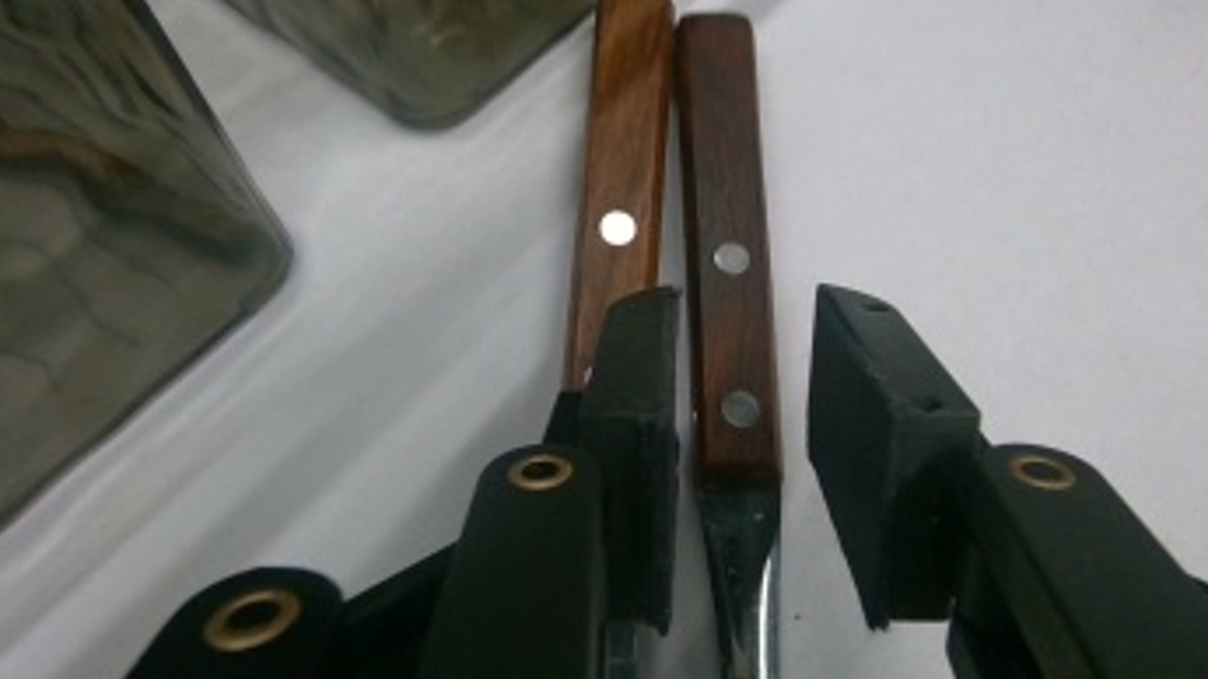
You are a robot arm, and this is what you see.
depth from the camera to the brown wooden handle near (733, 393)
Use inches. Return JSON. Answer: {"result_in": 4.6}
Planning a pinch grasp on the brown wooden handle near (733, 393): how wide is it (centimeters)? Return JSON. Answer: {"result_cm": 1.3}
